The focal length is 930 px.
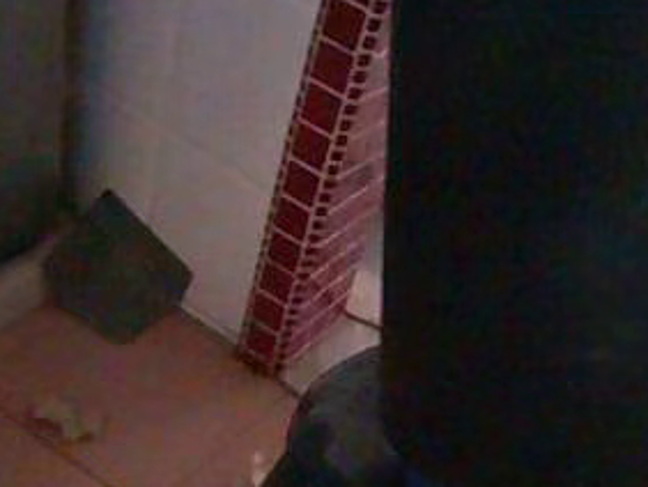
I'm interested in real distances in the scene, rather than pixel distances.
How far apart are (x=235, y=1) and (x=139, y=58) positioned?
172mm

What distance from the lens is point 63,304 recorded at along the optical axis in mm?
1242

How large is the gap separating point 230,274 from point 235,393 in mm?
154

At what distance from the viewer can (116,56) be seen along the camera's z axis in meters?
1.187

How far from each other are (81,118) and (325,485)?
1238 millimetres

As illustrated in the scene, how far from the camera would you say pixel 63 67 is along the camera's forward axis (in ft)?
3.703

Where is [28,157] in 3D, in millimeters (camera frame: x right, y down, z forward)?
(-339, -98, 1146)

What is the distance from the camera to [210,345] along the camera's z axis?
4.109 ft

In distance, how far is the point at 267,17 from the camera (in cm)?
104.2

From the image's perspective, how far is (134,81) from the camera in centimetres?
118.8

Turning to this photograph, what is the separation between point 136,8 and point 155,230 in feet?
0.940

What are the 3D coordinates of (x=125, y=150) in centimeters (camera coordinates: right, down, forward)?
(-24.9, -11.6, 124.4)

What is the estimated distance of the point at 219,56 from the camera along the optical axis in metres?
1.100

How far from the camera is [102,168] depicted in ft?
4.197

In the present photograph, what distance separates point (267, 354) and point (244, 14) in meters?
0.424

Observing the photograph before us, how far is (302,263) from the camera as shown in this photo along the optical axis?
1.129 m

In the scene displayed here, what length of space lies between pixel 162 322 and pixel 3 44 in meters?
0.404

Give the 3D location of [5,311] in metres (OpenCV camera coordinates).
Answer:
(-0.388, 0.086, 1.197)
